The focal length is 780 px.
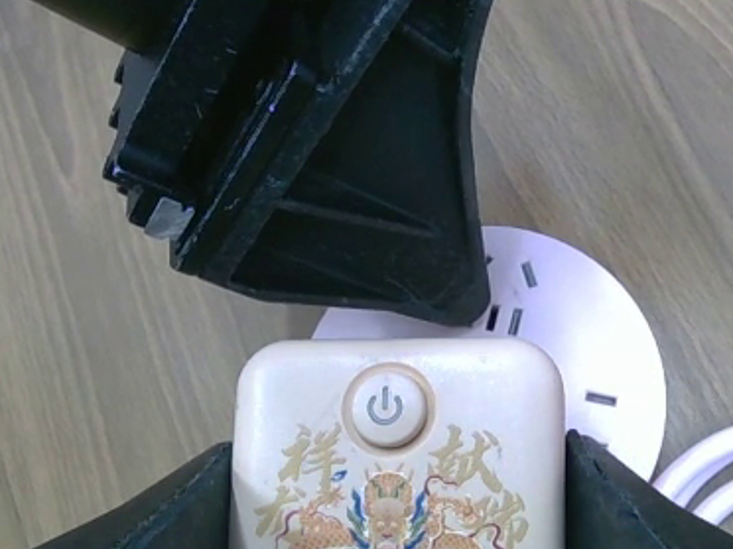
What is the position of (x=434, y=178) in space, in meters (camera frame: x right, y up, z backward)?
(0.015, 0.020, -0.167)

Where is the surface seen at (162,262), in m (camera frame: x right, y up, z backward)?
(-0.072, 0.004, -0.284)

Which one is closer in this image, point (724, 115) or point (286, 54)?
point (286, 54)

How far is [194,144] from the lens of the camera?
0.144m

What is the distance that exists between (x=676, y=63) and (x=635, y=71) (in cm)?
1.4

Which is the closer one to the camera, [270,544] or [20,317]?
[270,544]

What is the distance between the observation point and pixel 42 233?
304 millimetres

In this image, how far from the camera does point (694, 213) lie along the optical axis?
23.6cm

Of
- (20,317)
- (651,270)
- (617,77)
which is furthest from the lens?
(20,317)

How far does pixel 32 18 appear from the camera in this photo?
0.350m

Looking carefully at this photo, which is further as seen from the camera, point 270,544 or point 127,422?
point 127,422

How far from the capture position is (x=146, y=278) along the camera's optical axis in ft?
0.929

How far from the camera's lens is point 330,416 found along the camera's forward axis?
0.434ft

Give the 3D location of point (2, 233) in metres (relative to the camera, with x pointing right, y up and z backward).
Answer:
(-0.137, 0.015, -0.309)

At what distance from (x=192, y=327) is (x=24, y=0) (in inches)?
7.10

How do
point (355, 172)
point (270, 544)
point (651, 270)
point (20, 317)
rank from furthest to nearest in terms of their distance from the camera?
point (20, 317) > point (651, 270) > point (355, 172) > point (270, 544)

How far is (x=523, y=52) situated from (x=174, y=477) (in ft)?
0.676

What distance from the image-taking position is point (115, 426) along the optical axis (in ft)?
0.865

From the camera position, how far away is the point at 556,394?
0.422ft

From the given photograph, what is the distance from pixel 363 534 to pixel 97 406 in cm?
17.1

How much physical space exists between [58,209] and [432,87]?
202 millimetres

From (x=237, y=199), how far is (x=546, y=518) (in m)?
0.078

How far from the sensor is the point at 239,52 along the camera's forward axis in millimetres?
134
